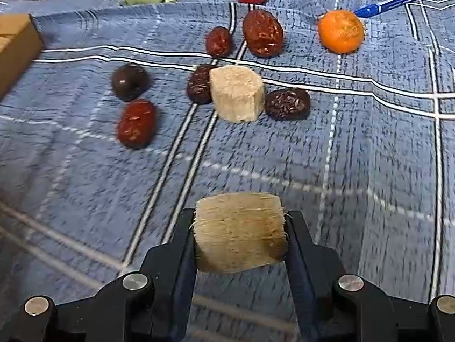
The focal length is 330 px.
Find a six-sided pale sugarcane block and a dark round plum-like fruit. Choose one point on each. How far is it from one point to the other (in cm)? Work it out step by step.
Six-sided pale sugarcane block: at (236, 92), depth ≈ 18.4 cm
Dark round plum-like fruit: at (130, 82), depth ≈ 20.9 cm
Gap in the image plane ≈ 7.1 cm
Depth gap = 20.9 - 18.4 = 2.5 cm
Straight-line distance = √(gap in the image plane² + depth gap²) = √(7.1² + 2.5²) = 7.5 cm
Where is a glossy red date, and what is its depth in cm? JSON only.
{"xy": [137, 123], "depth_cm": 18.7}
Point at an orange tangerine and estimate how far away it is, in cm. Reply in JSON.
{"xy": [341, 30], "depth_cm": 21.0}
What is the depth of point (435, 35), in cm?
22.9
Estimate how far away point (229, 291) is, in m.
0.14
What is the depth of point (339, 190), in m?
0.16
